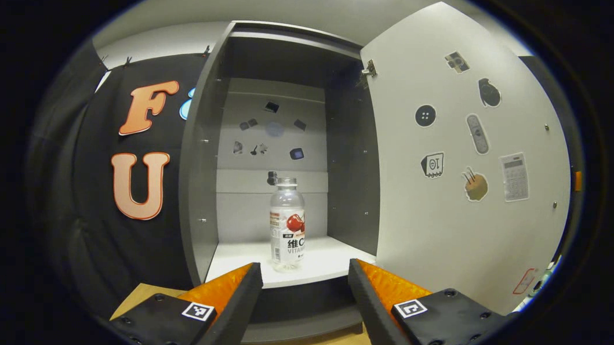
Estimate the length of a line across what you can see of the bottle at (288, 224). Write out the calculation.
True size ≈ 6.0 cm
Edge pixels: (270, 224), (304, 224)
Size in pixels = 304 − 270 = 34 px
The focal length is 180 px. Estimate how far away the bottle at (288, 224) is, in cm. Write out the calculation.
Distance = focal length × true size / size in pixels = 180 × 6.0 / 34 = 31.8 cm
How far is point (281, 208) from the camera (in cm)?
31.5
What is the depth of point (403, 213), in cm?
28.0
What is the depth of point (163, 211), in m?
0.56
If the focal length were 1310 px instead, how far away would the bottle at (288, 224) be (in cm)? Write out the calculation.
Distance = focal length × true size / size in pixels = 1310 × 6.0 / 34 = 231.2 cm
